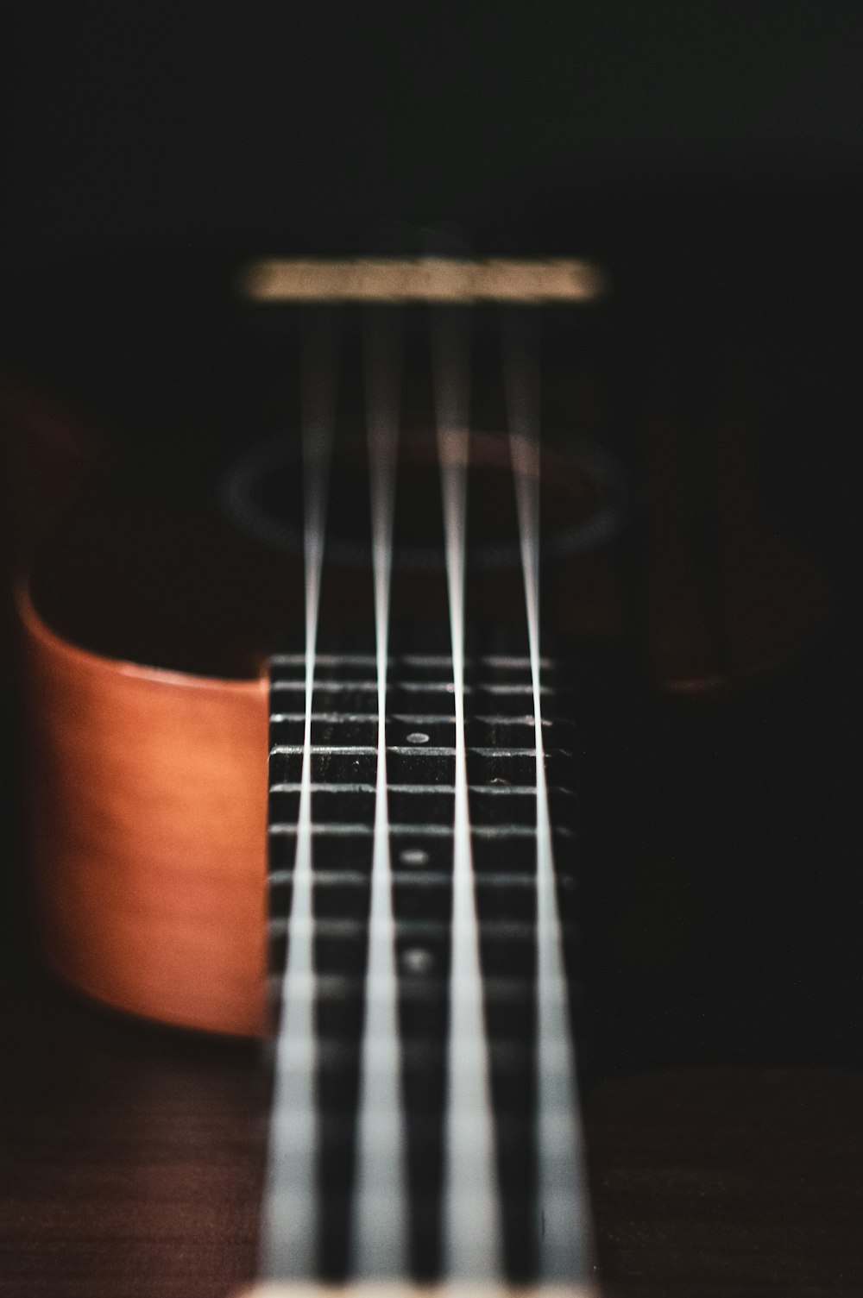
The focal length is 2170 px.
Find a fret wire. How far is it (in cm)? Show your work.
Location: (418, 830)
Opposite edges: (269, 828), (570, 830)
Size in the image = sqrt((570 - 269)**2 + (830 - 828)**2) = 301 px
Actual size ~ 4.0 cm
Depth = focal length * actual size / size in the image = 2170 * 4.0 / 301 = 28.8 cm
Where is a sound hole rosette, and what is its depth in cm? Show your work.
Location: (559, 535)
Opposite edges: (220, 500), (626, 504)
Size in the image = sqrt((626 - 220)**2 + (504 - 500)**2) = 406 px
Actual size ~ 7.5 cm
Depth = focal length * actual size / size in the image = 2170 * 7.5 / 406 = 40.1 cm
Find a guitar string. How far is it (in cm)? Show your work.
Location: (462, 1040)
Opposite edges: (455, 308), (470, 1274)
Size in the image = sqrt((470 - 455)**2 + (1274 - 308)**2) = 966 px
Actual size ~ 11.4 cm
Depth = focal length * actual size / size in the image = 2170 * 11.4 / 966 = 25.6 cm
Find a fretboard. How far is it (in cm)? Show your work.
Location: (408, 981)
Opposite edges: (408, 655), (434, 1277)
Size in the image = sqrt((434 - 408)**2 + (1277 - 655)**2) = 623 px
Actual size ~ 7.5 cm
Depth = focal length * actual size / size in the image = 2170 * 7.5 / 623 = 26.1 cm
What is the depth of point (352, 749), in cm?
30.3
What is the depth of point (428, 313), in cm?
50.0
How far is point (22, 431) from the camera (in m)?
0.44
